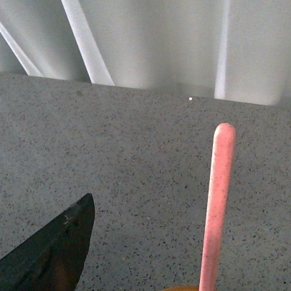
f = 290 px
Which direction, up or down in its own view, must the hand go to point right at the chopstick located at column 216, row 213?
Down, as the camera sees it.

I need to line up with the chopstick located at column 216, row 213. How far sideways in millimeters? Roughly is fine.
Maybe 5 millimeters to the right.

